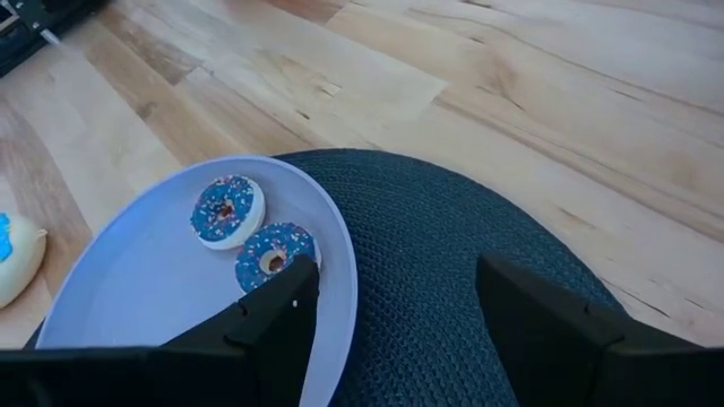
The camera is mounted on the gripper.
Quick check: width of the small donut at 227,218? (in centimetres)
Close to 4.7 cm.
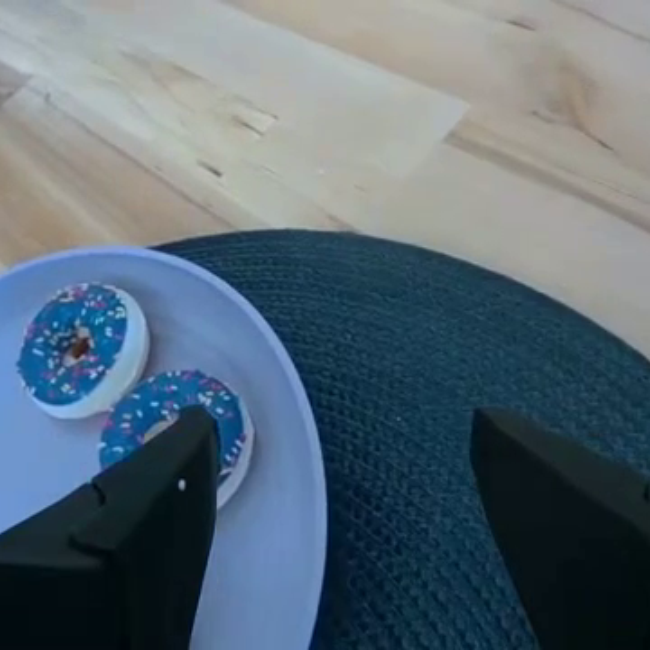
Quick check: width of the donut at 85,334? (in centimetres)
Close to 4.7 cm.
